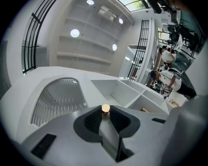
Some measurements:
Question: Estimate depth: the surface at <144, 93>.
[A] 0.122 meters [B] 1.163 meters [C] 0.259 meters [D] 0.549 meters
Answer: [D]

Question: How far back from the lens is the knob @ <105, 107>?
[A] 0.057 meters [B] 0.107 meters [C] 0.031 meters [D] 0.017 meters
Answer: [B]

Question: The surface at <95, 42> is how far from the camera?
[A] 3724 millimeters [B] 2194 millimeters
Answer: [A]

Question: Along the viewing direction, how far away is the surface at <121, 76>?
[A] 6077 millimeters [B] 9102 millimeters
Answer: [A]

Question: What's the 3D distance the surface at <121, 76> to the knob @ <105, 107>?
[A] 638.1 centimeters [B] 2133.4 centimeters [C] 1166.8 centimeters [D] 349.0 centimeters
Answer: [A]

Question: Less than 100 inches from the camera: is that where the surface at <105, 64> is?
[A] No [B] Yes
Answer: [A]

